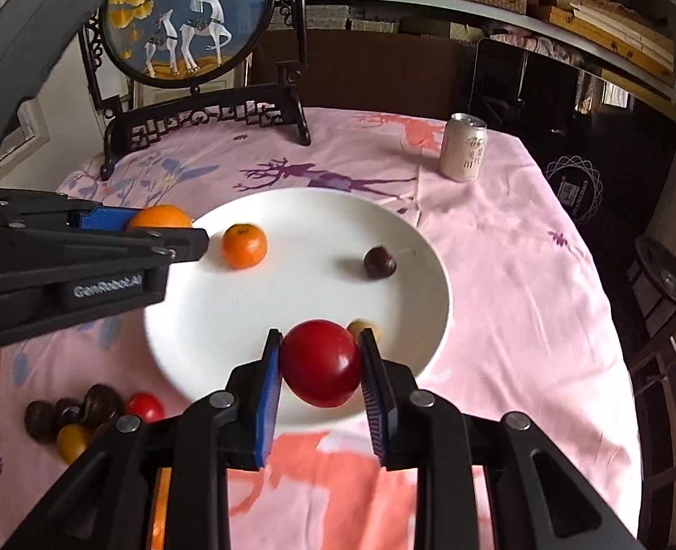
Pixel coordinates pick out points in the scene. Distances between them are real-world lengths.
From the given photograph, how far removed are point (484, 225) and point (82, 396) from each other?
45.6 cm

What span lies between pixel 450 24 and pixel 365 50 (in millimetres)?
345

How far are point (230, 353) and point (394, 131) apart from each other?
1.617ft

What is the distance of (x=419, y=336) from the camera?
23.7cm

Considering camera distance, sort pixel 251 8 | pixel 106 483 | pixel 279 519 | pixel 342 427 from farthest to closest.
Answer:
pixel 251 8 > pixel 342 427 > pixel 279 519 > pixel 106 483

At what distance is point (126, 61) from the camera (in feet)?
1.20

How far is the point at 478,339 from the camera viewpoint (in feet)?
0.83

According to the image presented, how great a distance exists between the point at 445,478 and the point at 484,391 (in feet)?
0.65

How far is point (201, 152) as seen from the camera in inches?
18.91

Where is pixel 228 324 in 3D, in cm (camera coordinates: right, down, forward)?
(-9.2, 4.2, 25.6)

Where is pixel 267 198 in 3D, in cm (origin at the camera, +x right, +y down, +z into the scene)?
(-7.6, -8.2, 33.5)

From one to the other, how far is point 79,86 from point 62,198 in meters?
1.47

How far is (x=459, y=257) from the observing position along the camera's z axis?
320 millimetres

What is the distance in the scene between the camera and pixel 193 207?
366 millimetres

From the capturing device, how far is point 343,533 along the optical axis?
0.15m

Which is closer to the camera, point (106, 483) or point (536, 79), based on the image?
point (106, 483)

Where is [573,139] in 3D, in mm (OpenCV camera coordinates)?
(874, -477, 861)

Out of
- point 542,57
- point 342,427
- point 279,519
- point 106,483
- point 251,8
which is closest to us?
point 106,483

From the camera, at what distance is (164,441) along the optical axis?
6.2 centimetres

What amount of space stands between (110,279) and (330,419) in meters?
0.15

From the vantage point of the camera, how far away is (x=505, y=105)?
881 mm

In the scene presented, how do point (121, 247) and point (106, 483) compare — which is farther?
point (121, 247)

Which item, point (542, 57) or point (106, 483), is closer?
point (106, 483)
